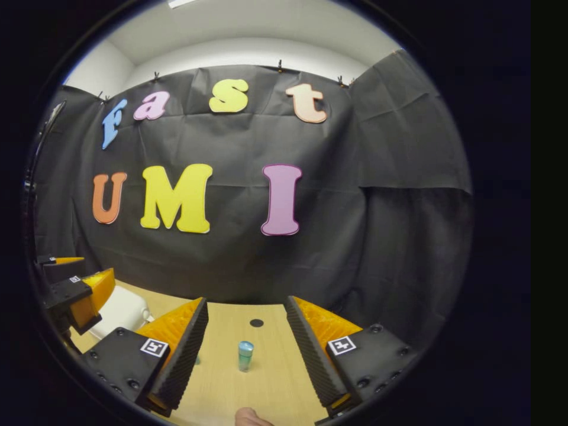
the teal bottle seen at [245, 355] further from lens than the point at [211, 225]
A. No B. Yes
A
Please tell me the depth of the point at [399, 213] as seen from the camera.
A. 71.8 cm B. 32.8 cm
A
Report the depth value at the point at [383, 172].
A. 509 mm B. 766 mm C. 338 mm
B
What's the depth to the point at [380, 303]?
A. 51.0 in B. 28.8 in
B
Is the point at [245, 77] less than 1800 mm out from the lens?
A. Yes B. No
A
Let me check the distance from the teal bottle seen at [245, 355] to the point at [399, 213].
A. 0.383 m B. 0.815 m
B
